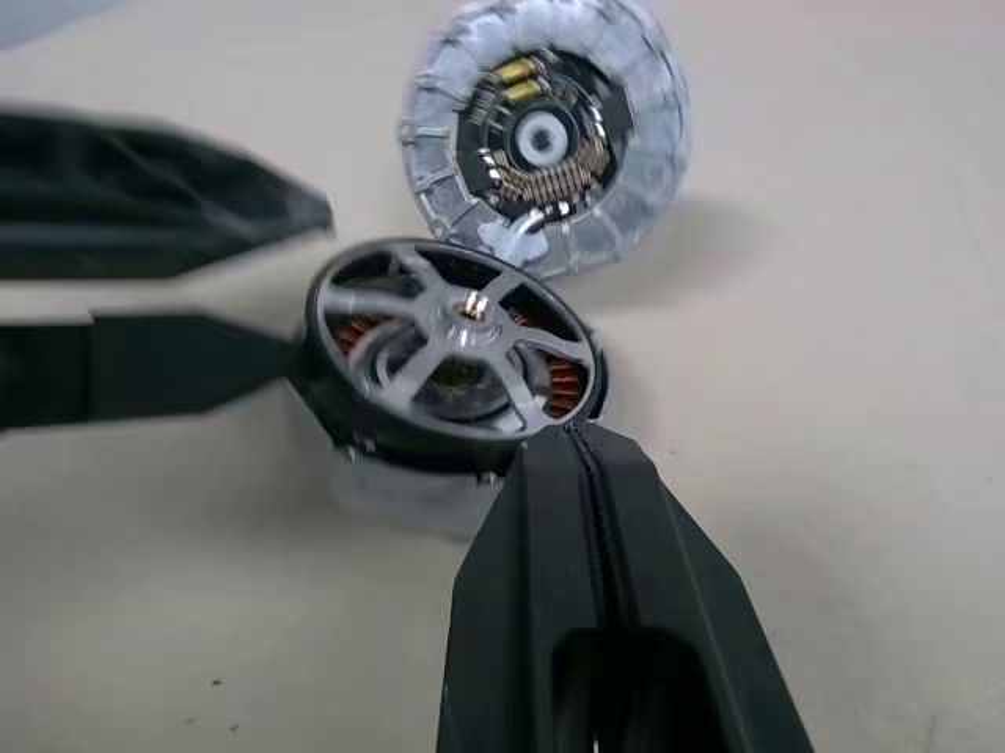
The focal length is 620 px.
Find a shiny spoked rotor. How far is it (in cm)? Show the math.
Position in the image: (448, 341)
Opposite edges: (319, 279), (594, 409)
Span in the image = √((594 − 319)² + (409 − 279)²) = 304 px
Real span ≈ 8.7 cm
Distance from the camera = focal length × real span ÷ span in the image = 620 × 8.7 ÷ 304 = 17.7 cm
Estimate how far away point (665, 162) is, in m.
0.200
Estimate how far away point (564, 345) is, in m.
0.187
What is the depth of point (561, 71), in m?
0.191
